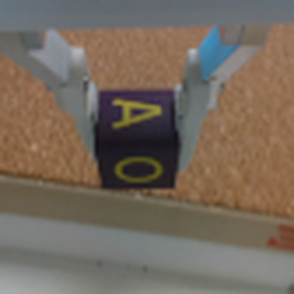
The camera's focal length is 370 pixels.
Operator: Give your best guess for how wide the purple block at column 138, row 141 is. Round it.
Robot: 4 centimetres.
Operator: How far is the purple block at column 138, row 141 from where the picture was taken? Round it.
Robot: 18 centimetres.
